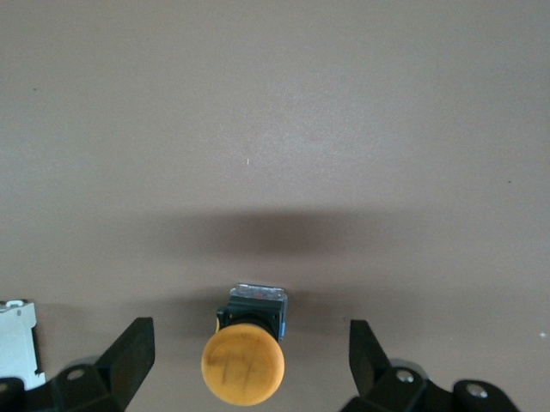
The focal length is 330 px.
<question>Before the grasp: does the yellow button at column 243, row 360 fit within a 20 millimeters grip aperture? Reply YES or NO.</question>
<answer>NO</answer>
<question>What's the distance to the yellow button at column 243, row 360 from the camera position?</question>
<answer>153 millimeters</answer>
